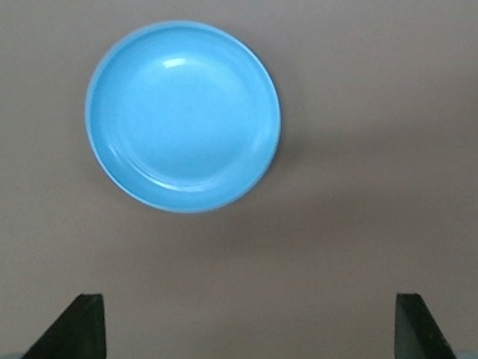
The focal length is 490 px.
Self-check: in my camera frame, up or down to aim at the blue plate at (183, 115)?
Up

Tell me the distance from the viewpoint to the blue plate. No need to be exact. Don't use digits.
Fifty-two centimetres

